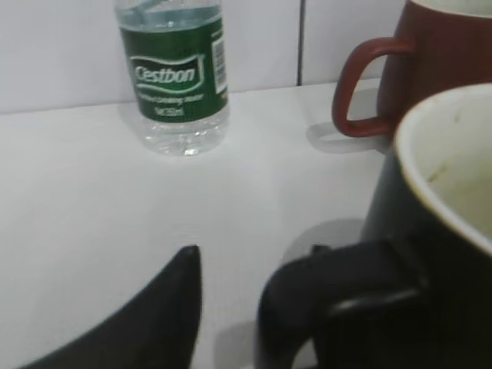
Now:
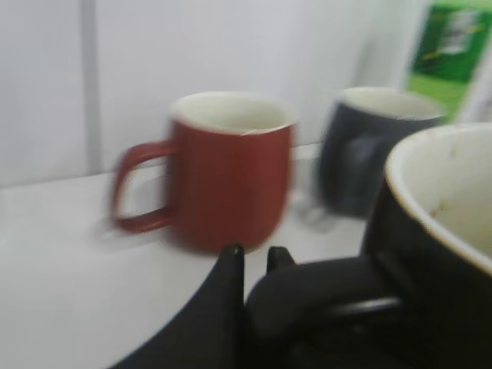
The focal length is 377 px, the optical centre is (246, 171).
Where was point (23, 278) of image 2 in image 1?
[254, 169]
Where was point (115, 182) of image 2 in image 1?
[343, 81]
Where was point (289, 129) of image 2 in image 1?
out of view
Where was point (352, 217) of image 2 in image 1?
out of view
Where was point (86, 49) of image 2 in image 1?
out of view
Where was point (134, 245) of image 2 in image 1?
[348, 151]
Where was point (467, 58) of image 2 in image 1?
out of view
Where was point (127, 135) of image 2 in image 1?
[335, 45]
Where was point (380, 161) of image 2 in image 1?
out of view
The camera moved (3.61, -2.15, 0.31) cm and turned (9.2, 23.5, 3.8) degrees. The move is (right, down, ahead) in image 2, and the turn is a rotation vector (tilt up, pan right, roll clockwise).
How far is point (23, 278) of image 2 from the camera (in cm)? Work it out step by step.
Match in image 1: (254, 169)
Lens distortion: small
Corrected for the turn = (254, 169) rotated by (-9.2, -23.5, -3.8) degrees = (92, 238)
Parallax in x = 92 - 23 = 69 px
Pixels from centre = 92 - 246 = -154 px
Depth = (focal length * move right - pixels from centre * move ahead) / parallax = (377 * 3.61 - (-154) * 0.31) / 69 = (1360.97 - (-47.74)) / 69 = 1408.71 / 69 = 20.4 cm
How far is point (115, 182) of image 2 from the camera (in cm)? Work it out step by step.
Match in image 1: (343, 81)
Lens distortion: small
Corrected for the turn = (343, 81) rotated by (-9.2, -23.5, -3.8) degrees = (181, 144)
Parallax in x = 181 - 115 = 66 px
Pixels from centre = 181 - 246 = -65 px
Depth = (focal length * move right - pixels from centre * move ahead) / parallax = (377 * 3.61 - (-65) * 0.31) / 66 = (1360.97 - (-20.15)) / 66 = 1381.12 / 66 = 20.9 cm
